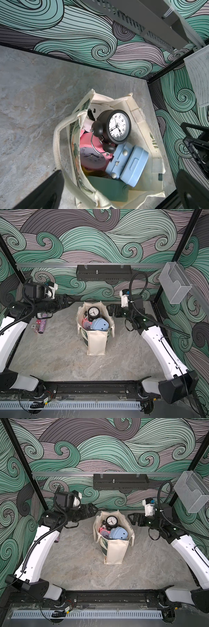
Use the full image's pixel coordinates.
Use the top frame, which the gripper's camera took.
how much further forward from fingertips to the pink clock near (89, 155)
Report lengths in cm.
About 16.7 centimetres along the axis.
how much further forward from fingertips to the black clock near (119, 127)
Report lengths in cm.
About 18.3 centimetres along the axis.
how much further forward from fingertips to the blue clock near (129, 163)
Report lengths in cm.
About 13.5 centimetres along the axis.
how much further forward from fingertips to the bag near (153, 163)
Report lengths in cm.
About 17.7 centimetres along the axis.
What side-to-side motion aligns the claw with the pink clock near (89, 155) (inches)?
Approximately 3.4 inches to the left.
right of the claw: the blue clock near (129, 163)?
Yes.
